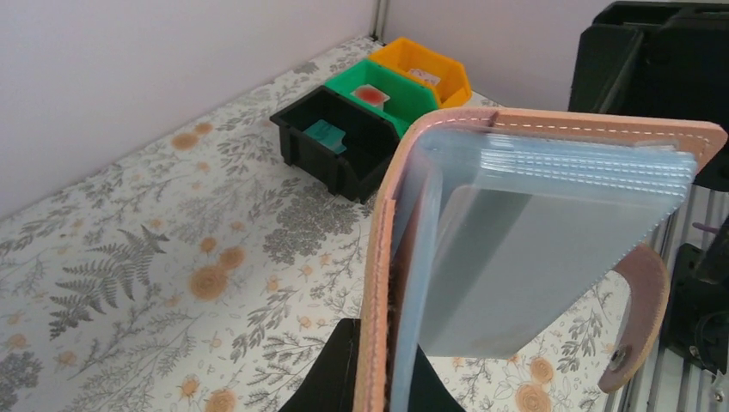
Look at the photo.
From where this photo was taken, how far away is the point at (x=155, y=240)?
18.9 in
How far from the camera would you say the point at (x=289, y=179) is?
22.6 in
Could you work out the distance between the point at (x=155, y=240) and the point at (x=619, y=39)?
20.3 in
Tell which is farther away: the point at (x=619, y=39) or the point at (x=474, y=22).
The point at (x=474, y=22)
